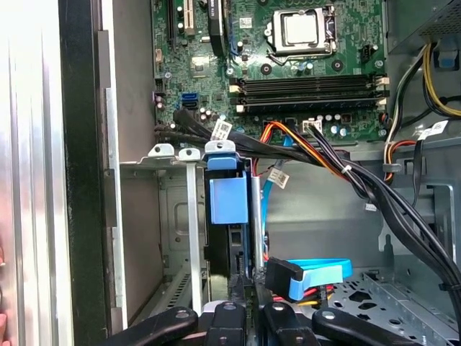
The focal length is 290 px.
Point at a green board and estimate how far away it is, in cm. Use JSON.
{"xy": [359, 17], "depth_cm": 29.9}
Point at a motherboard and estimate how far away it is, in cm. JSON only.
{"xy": [247, 64], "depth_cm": 30.2}
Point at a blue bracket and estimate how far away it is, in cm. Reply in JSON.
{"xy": [320, 270], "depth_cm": 12.5}
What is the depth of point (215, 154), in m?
0.165
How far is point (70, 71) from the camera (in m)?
0.149
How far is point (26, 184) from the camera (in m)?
0.331
